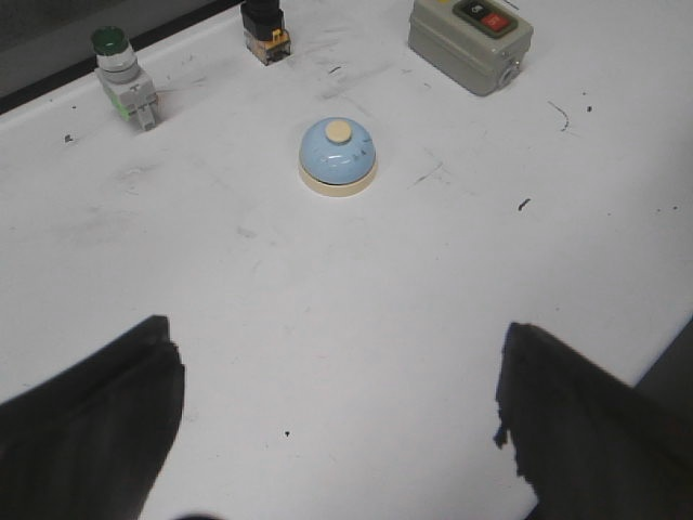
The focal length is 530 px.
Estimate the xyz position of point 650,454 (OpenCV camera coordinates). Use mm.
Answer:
(40, 29, 70)

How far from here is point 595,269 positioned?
39.1 centimetres

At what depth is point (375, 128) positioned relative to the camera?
458 mm

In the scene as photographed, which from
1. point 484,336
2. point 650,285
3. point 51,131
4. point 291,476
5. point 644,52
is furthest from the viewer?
point 644,52

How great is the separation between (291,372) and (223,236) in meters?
0.116

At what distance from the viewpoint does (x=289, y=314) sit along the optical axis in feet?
1.190

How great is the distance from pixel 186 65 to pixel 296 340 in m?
0.286

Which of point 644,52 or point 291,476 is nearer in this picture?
point 291,476

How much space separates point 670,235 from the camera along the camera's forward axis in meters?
0.410

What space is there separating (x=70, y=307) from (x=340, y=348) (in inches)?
7.22

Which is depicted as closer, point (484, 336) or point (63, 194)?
point (484, 336)

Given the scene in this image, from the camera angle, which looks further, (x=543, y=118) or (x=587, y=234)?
(x=543, y=118)

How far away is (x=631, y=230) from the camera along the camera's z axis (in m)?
0.411

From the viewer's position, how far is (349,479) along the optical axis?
310 mm

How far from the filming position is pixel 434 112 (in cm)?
47.0

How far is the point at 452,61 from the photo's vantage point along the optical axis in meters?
0.479

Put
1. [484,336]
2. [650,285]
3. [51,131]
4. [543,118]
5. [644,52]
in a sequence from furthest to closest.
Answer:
1. [644,52]
2. [543,118]
3. [51,131]
4. [650,285]
5. [484,336]

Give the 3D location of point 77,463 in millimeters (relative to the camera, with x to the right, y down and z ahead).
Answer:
(-37, 31, 74)

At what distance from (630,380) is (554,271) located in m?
0.086

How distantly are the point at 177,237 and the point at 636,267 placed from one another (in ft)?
1.110

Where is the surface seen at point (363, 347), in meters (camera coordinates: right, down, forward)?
(0.011, 0.074, 0.353)

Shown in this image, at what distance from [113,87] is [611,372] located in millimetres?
406

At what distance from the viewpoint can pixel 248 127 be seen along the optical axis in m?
0.453
